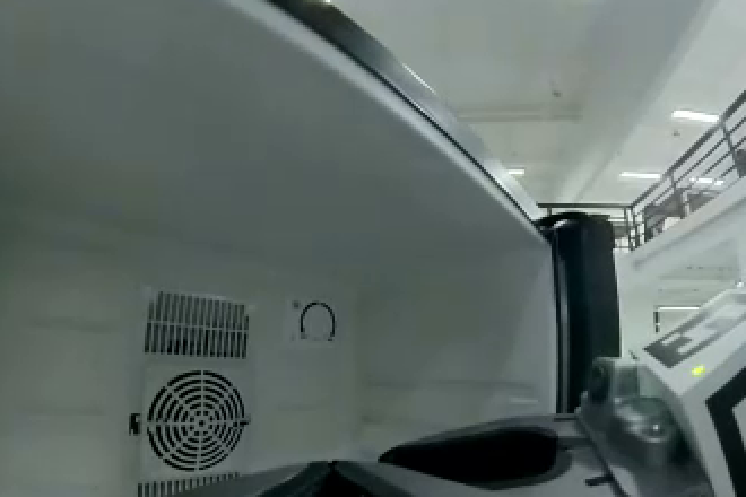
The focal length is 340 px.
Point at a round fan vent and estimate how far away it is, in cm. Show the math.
Position in the image: (195, 414)
Edge pixels: (159, 458), (233, 384)
Apparent size = √((233 - 159)² + (458 - 384)²) = 105 px
Actual size ≈ 8.3 cm
Depth = focal length × actual size / apparent size = 340 × 8.3 / 105 = 26.9 cm
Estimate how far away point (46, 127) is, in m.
0.11
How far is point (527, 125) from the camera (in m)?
5.87
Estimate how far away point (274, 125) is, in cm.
12.5
